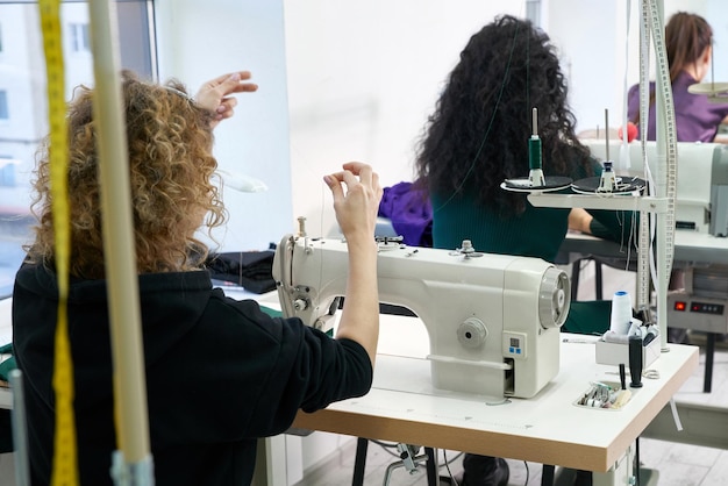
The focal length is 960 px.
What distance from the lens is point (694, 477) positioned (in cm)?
292

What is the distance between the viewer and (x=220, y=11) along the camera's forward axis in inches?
109

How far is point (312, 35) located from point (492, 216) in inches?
32.5

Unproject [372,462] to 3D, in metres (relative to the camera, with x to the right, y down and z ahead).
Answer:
(0.03, 0.71, 3.08)

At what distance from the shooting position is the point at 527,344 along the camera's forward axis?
5.36 feet

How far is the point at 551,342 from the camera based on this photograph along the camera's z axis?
170 centimetres

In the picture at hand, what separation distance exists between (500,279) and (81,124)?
2.41 feet

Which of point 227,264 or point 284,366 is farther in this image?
point 227,264

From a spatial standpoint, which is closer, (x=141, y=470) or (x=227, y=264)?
(x=141, y=470)

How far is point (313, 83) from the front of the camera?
9.29ft

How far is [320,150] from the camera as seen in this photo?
288 centimetres

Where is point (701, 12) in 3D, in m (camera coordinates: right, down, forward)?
(2.05, -1.40, 5.80)

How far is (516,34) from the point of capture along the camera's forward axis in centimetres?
249

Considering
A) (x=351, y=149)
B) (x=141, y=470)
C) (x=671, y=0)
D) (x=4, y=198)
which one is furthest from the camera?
(x=671, y=0)

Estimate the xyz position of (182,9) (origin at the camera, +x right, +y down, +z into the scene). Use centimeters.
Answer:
(-54, -69, 285)

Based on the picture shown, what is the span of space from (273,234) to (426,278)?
47.7 inches

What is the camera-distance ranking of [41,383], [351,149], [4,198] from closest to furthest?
[41,383]
[4,198]
[351,149]

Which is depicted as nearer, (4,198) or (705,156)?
(4,198)

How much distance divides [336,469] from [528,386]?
153 centimetres

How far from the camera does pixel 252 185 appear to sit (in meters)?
2.03

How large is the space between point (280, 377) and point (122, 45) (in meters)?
1.80

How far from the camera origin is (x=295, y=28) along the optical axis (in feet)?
9.01

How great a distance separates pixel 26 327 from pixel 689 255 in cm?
226
